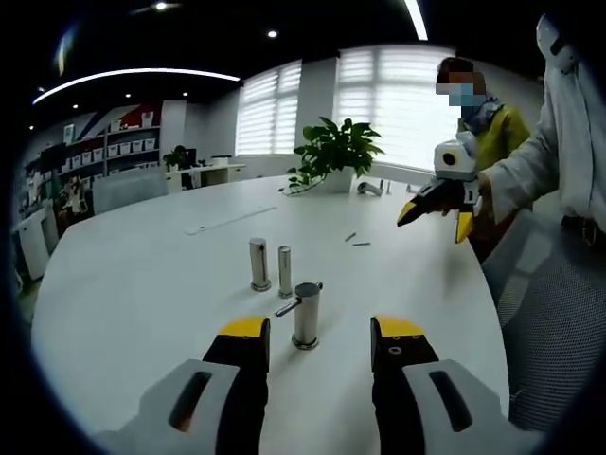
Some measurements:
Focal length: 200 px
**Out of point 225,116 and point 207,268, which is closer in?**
point 207,268

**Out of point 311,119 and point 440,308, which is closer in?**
point 440,308

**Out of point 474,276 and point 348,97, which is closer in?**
point 474,276

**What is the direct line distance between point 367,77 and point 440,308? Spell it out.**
two hundred eighty-eight centimetres

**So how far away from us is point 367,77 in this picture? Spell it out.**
two hundred four centimetres

